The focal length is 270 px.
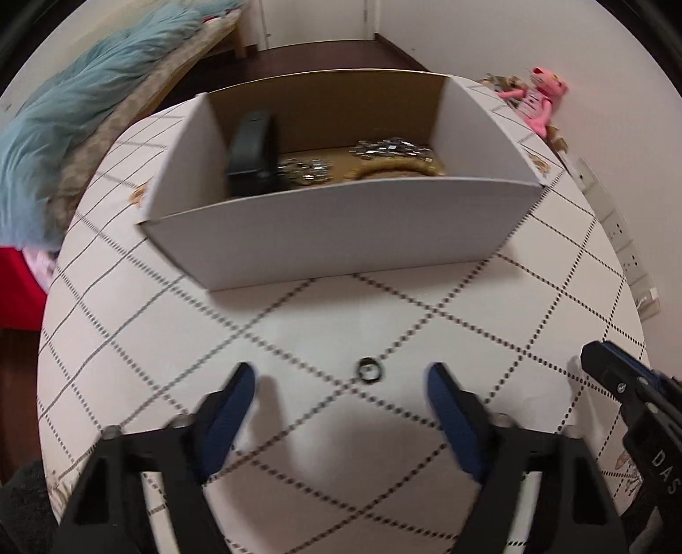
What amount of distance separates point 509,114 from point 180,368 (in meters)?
0.428

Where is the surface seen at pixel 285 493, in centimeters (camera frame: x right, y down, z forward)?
(-2.7, 10.6, 10.1)

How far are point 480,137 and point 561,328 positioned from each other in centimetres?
13.4

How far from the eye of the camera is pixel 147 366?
0.420ft

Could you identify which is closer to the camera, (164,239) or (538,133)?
(164,239)

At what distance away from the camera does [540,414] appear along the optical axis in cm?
11.2

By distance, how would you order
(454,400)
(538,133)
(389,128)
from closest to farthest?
1. (454,400)
2. (389,128)
3. (538,133)

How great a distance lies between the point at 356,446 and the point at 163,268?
0.163m

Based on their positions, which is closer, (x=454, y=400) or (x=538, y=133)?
(x=454, y=400)

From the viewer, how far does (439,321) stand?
14.1cm

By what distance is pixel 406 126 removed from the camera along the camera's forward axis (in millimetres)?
189

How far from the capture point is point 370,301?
14.6 cm

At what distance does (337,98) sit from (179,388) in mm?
211

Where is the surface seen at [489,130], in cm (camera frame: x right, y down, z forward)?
(8.5, -8.6, 12.4)

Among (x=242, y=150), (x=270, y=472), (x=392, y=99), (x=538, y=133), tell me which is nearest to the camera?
(x=270, y=472)

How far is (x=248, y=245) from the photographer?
0.114 metres

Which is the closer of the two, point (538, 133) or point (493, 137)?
point (493, 137)

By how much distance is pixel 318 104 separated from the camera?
16.6 centimetres

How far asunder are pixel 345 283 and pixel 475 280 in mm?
79

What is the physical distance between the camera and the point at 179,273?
156 mm

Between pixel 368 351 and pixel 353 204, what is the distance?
74 millimetres

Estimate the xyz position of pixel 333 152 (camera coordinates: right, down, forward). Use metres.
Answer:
(-0.005, -0.098, 0.199)

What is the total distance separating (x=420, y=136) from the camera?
0.648ft
